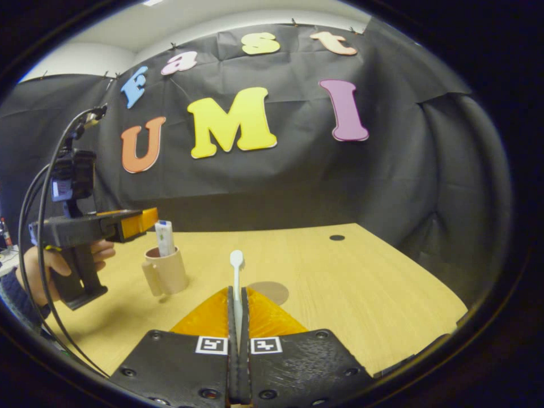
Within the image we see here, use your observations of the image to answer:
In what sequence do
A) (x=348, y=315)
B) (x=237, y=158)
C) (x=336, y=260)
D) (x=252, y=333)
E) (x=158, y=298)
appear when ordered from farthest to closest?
(x=237, y=158) → (x=336, y=260) → (x=158, y=298) → (x=348, y=315) → (x=252, y=333)

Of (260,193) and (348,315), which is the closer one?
(348,315)

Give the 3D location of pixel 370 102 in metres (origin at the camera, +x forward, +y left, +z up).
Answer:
(0.559, -0.437, 0.469)

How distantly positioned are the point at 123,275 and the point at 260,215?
54.1cm

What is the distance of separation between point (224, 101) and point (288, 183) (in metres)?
0.497

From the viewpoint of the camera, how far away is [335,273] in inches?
13.67

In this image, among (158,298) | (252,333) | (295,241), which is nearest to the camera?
(252,333)

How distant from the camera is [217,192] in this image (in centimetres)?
70.7

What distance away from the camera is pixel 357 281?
304mm

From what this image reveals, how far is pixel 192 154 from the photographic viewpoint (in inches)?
27.66

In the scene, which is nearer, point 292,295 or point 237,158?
point 292,295

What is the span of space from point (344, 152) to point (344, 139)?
0.054m

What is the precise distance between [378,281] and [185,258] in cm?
49.7

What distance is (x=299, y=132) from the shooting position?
63.8 cm

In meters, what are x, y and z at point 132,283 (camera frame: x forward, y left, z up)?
(0.288, 0.309, -0.209)

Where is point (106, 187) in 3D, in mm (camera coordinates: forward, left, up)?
(743, 964, 126)

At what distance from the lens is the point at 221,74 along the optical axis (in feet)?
2.150

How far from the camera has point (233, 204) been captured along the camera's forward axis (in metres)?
0.711

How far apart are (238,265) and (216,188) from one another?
0.597 m

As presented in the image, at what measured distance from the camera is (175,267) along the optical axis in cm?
28.7

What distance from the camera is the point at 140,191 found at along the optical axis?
73.2 cm

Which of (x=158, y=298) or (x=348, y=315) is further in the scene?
(x=158, y=298)

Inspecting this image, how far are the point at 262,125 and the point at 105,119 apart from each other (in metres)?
1.123
